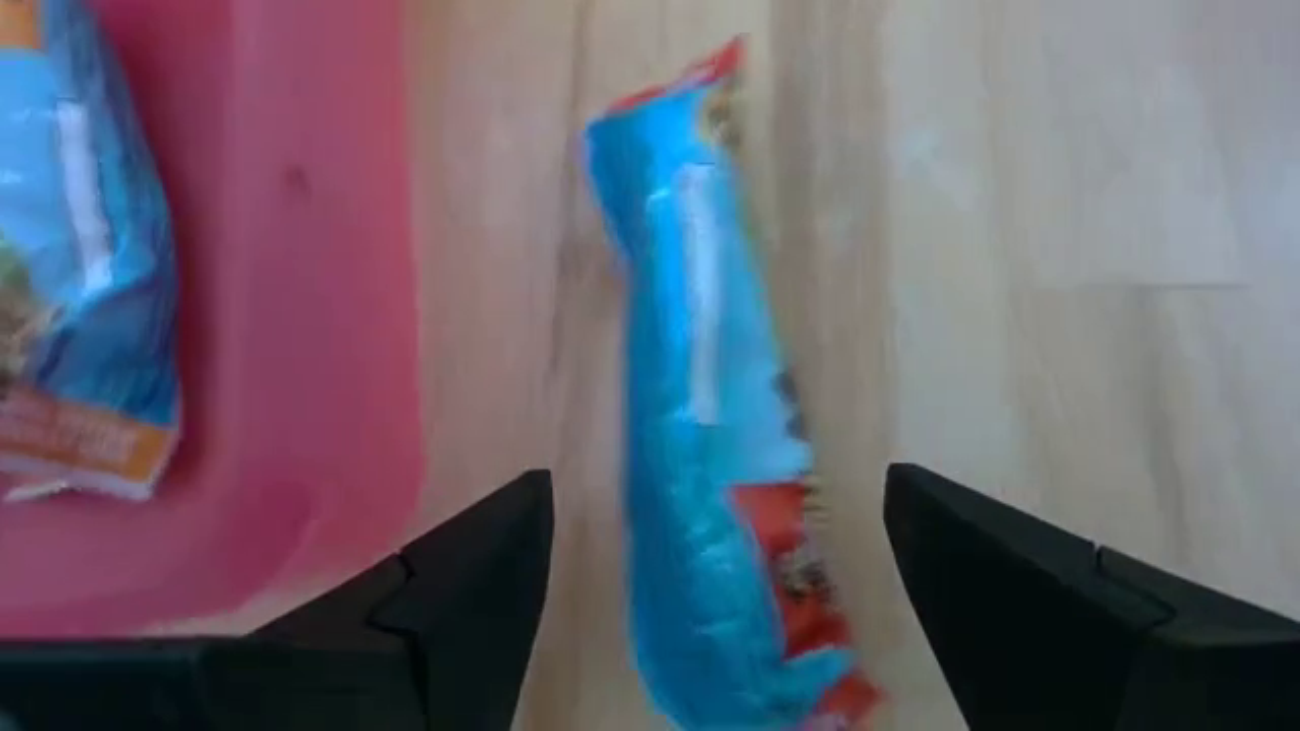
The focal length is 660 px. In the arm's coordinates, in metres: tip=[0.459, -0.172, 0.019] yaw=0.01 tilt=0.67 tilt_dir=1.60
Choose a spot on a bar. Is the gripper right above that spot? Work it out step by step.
Bar: pixel (699, 407)
Spot straight below the gripper: (716, 487)
Error right in the picture ≈ -0.003 m
Error up in the picture ≈ 0.010 m
Picture right, in the arm's axes = (cos(yaw), sin(yaw)) = (cos(0.01), sin(0.01)) = (1.000, 0.010)
Picture up, in the arm's axes = (-sin(yaw), cos(yaw)) = (-0.010, 1.000)
Move = error right × picture right + error up × picture up = -0.003 × (1.000, 0.010) + 0.010 × (-0.010, 1.000) = (-0.003, 0.010) m
Goal = tip + move = (0.459, -0.172) + (-0.003, 0.010) = (0.456, -0.162) m
Distance to move = √((-0.003)² + 0.010²) = 0.010 m
Lined up (within 0.02 m)? 0.010 < 0.02, so yes
